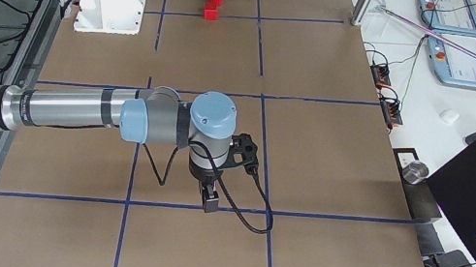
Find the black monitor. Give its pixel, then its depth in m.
(468, 190), 0.861 m
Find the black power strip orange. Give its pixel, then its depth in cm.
(380, 73), 138.7 cm
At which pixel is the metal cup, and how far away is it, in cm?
(413, 173), 108.5 cm
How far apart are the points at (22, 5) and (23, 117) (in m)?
2.21
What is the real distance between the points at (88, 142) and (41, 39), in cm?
172.7
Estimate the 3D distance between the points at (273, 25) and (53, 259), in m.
1.12
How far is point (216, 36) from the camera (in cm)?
140.4
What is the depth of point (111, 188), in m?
1.05
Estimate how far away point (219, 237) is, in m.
0.97
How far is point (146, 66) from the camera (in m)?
1.32
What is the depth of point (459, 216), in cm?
91.9
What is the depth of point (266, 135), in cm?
115.0
